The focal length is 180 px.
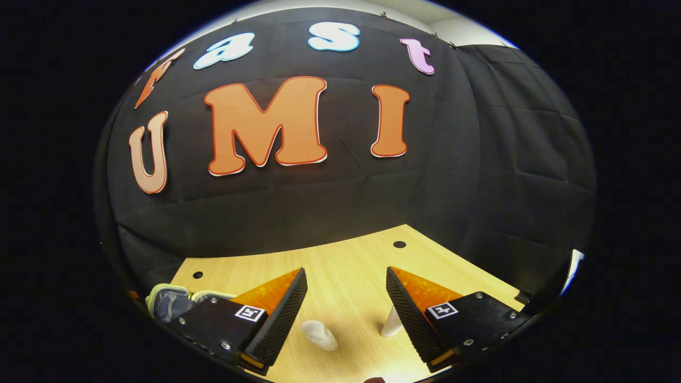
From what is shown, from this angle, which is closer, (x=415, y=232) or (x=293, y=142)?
(x=293, y=142)

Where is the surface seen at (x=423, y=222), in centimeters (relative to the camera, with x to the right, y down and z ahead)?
(43.7, 15.8, 82.6)

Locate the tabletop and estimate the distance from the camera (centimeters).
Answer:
(351, 287), 44.0 centimeters

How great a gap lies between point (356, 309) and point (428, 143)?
74.8 cm

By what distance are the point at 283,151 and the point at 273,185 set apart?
125 millimetres

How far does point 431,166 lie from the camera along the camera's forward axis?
0.699 m

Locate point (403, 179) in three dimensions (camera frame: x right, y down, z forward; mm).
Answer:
(256, -79, 665)

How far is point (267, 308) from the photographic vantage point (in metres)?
0.076

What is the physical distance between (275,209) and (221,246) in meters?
0.309

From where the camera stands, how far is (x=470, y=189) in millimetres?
653

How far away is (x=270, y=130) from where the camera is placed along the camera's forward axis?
424 mm

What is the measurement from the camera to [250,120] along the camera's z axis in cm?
39.0

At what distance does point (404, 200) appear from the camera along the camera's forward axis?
2.345 feet

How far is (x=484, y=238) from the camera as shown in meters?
0.617

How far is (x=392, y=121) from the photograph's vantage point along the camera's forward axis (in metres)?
0.542

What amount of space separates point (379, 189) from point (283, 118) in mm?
442

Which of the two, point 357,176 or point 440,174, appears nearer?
point 357,176

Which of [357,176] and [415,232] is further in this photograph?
[415,232]
